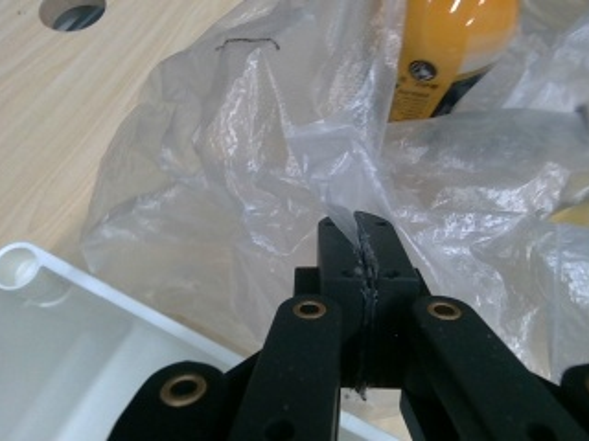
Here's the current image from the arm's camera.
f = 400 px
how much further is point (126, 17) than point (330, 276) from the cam 9.3 inches, approximately.
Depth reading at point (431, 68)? About 6.0 inches.
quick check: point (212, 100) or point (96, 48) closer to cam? point (212, 100)
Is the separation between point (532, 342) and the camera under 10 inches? Yes
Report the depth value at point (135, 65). It's roughly 11.8 inches from the lens.
